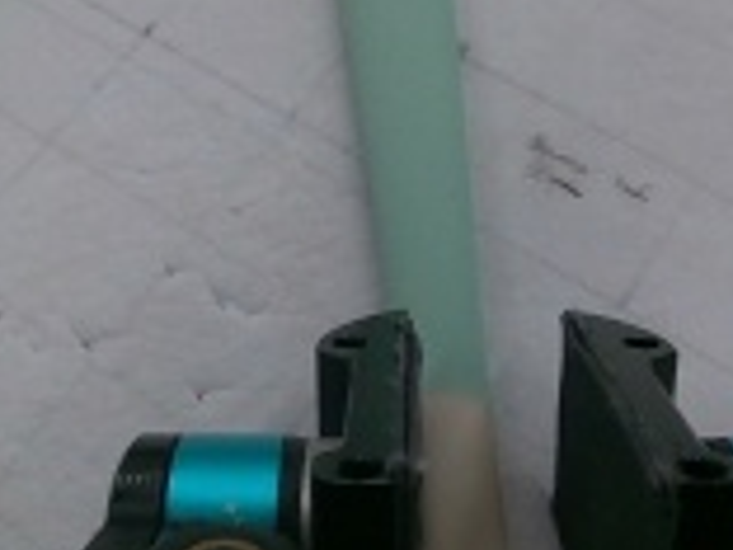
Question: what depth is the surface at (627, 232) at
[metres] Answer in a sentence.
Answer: The surface at (627, 232) appears at a camera distance of 0.123 metres.

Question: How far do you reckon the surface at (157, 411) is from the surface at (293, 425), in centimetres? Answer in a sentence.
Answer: Going straight from the surface at (157, 411) to the surface at (293, 425) covers 1.7 centimetres.

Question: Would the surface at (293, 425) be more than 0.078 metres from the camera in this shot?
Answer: yes

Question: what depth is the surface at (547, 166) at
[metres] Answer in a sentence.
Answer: The camera is separated from the surface at (547, 166) by 0.128 metres.

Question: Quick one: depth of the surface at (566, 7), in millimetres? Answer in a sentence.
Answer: Measured from the camera, the surface at (566, 7) is 138 millimetres away.

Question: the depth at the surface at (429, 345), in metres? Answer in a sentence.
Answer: The camera is separated from the surface at (429, 345) by 0.107 metres.

